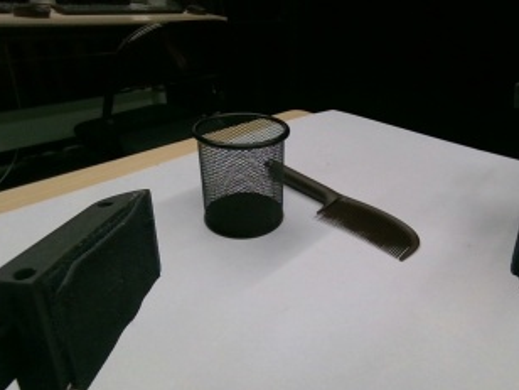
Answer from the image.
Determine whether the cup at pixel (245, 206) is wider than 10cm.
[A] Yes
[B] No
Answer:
B
